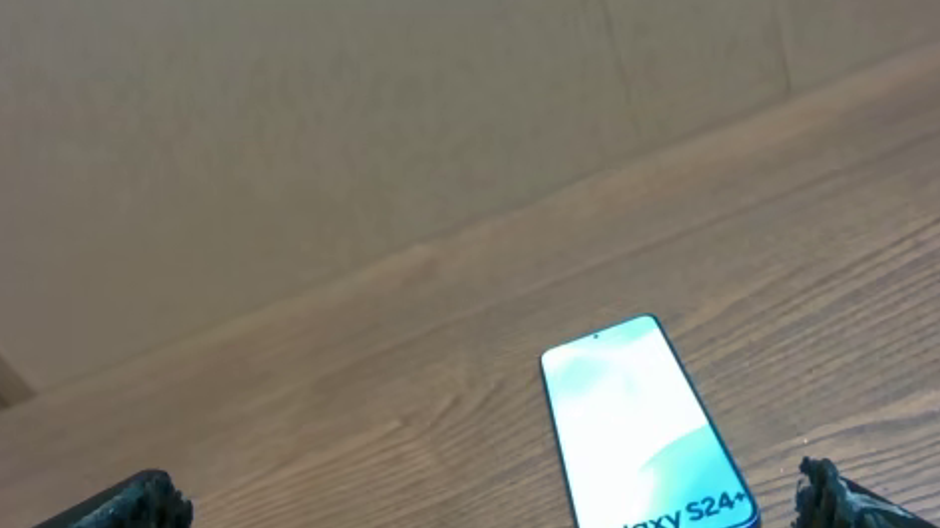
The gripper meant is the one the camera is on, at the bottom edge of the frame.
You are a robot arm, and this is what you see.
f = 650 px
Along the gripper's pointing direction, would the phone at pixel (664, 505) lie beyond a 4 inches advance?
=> yep
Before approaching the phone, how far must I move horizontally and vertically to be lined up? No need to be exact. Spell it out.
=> right by three inches and down by five inches
